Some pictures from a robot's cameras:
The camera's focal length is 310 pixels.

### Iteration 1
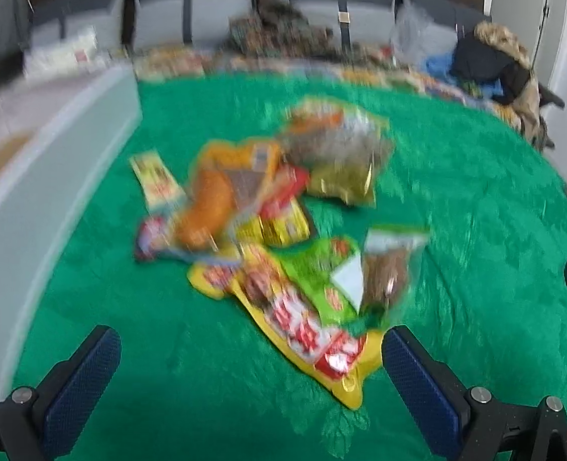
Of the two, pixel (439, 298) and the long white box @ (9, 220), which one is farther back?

pixel (439, 298)

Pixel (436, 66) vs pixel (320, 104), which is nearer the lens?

pixel (320, 104)


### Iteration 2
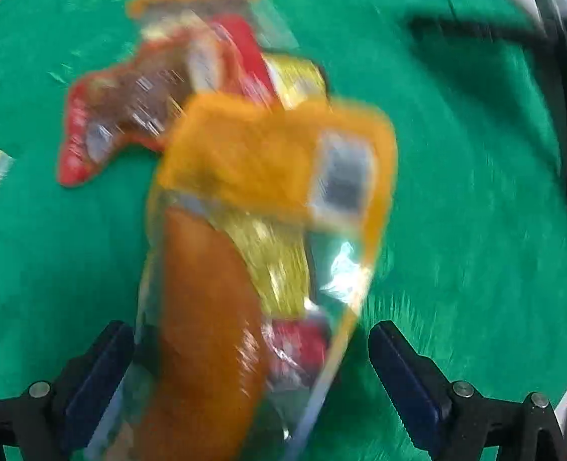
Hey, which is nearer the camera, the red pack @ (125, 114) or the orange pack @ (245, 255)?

the orange pack

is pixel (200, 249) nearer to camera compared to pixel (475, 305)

yes

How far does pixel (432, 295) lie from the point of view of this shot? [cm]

~13.3 centimetres


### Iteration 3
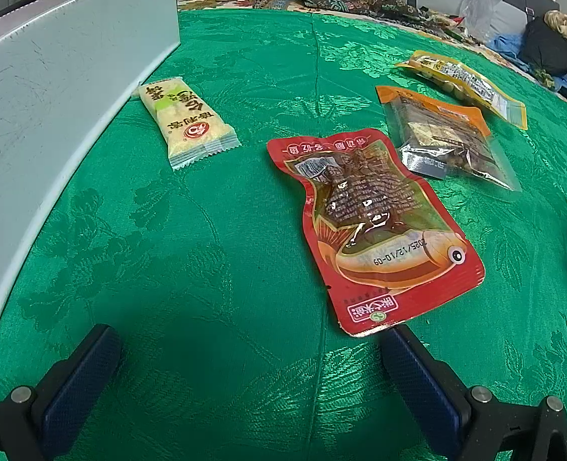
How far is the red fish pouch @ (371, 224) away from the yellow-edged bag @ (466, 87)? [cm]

~22.1 centimetres

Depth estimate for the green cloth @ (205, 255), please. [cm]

~12.9 centimetres

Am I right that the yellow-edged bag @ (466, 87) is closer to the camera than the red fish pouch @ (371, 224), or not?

no


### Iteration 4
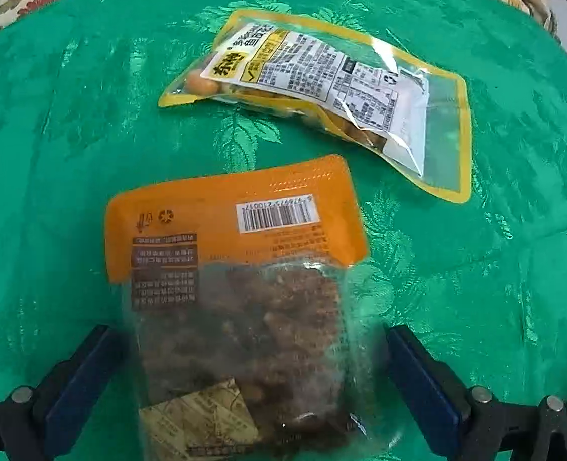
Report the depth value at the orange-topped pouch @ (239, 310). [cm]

~10.2 centimetres

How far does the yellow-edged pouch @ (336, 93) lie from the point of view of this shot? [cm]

~12.1 centimetres

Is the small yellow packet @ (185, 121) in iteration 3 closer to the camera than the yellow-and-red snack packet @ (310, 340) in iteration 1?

yes

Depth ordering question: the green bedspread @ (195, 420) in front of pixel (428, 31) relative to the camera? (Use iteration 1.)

yes

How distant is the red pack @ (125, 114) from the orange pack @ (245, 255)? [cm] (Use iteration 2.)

~9.6 centimetres

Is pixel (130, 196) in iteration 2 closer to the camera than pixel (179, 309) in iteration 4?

no

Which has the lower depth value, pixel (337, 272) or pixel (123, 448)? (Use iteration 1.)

pixel (123, 448)

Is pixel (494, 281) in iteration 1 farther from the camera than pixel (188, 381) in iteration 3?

yes

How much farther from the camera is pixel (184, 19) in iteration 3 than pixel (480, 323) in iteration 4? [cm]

25.3 centimetres

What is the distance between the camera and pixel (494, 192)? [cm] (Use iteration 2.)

~15.8 centimetres

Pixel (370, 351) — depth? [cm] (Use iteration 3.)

~10.9 centimetres

